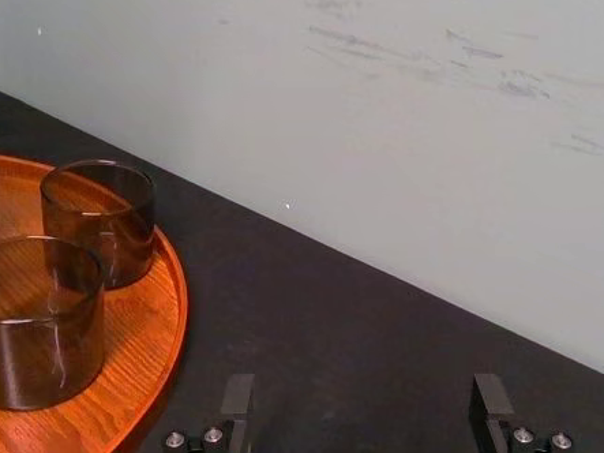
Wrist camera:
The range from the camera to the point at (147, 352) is 31.3 centimetres.
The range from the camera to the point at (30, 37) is 54.6 centimetres.
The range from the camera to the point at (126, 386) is 29.0 centimetres.
